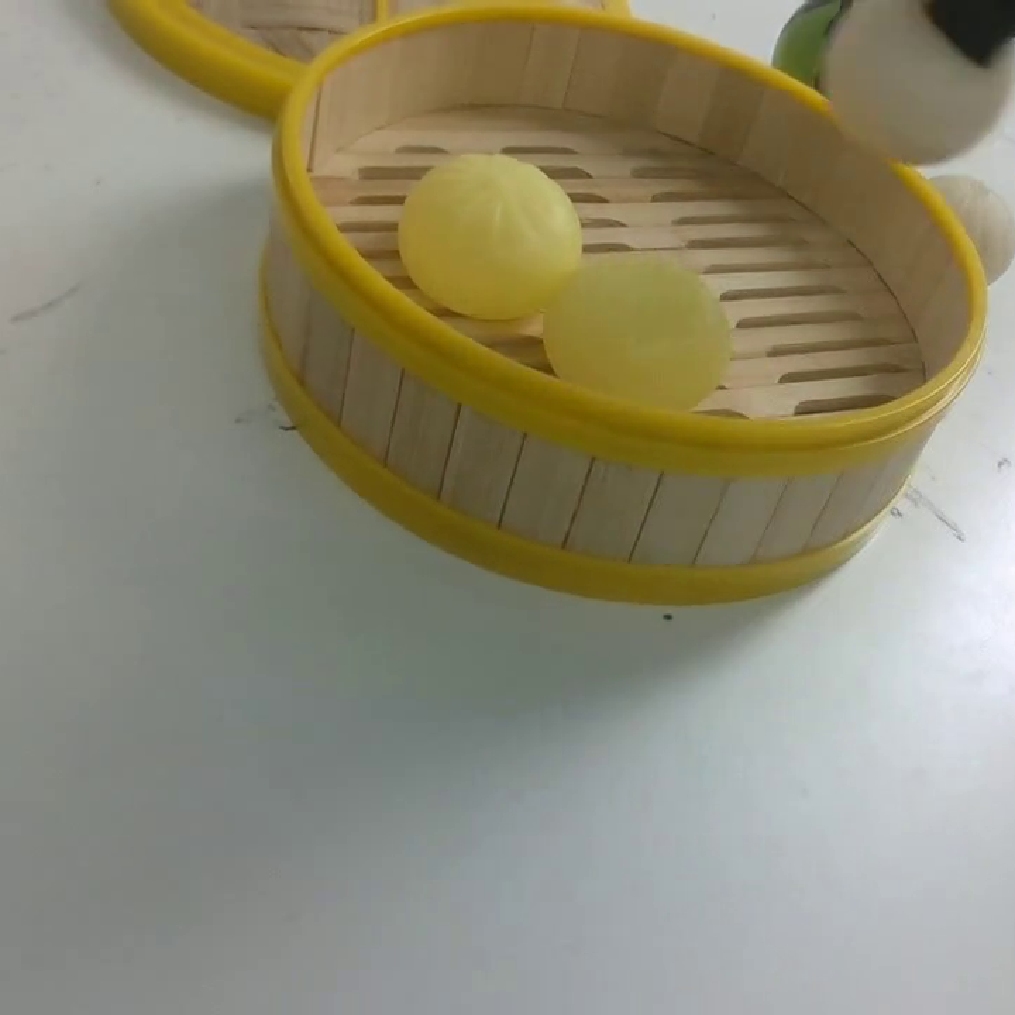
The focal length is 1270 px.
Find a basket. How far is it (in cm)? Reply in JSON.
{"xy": [519, 381], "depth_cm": 31.2}
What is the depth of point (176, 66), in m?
0.47
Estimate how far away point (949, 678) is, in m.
0.38
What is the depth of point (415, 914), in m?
0.28
